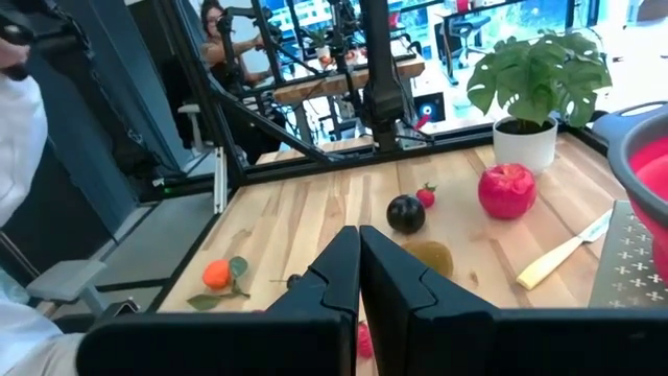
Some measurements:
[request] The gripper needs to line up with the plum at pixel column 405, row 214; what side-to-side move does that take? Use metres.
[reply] right by 0.097
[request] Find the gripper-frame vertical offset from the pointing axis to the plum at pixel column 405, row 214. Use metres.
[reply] down by 0.162
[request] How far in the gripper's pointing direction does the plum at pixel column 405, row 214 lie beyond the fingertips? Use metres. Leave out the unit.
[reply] 0.360
